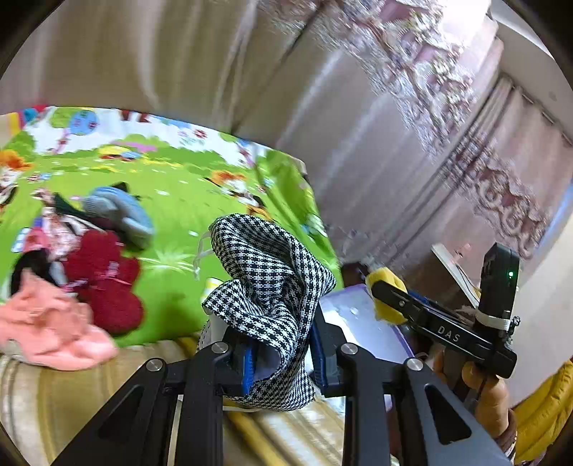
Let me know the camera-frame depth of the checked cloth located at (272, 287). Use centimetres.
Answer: 10.9 centimetres
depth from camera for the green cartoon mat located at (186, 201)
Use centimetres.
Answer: 40.8 centimetres
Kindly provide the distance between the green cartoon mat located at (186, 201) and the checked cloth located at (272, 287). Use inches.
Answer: 14.6 inches
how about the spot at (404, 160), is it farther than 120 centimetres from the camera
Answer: No
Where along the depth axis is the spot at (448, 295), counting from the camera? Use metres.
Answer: 1.268 metres
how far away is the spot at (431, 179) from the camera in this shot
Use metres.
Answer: 1.355 metres
